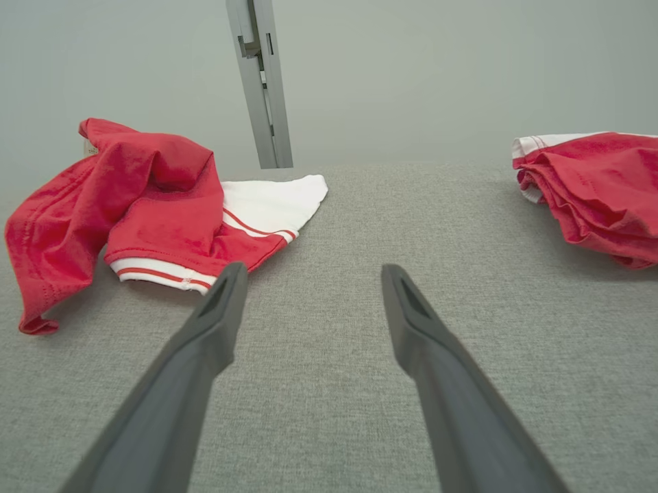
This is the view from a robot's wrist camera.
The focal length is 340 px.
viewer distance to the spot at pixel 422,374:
8.0 centimeters
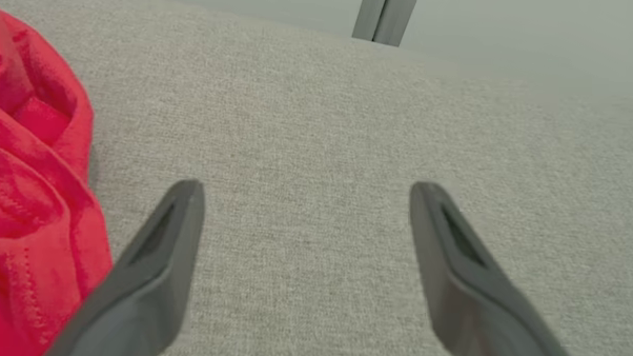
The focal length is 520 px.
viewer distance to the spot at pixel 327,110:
31.7 centimeters
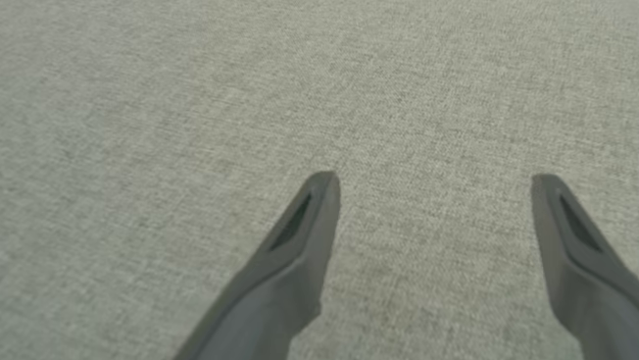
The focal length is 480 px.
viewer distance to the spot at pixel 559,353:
9.9 centimeters
